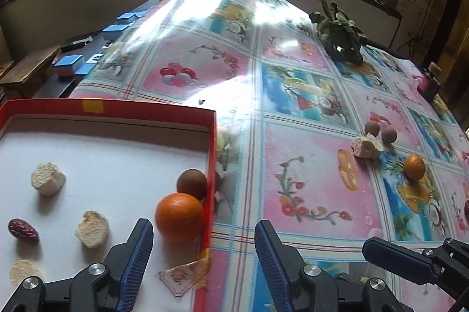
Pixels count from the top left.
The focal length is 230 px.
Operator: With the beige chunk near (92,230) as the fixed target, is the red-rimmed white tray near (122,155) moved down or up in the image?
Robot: down
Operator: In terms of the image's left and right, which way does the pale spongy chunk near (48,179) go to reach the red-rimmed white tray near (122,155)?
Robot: right
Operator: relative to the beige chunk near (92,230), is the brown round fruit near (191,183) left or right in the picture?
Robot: right
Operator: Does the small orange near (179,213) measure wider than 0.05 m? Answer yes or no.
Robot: no
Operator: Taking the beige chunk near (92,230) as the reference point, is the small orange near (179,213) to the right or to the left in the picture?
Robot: right
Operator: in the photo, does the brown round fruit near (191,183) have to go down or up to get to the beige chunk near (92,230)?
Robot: down
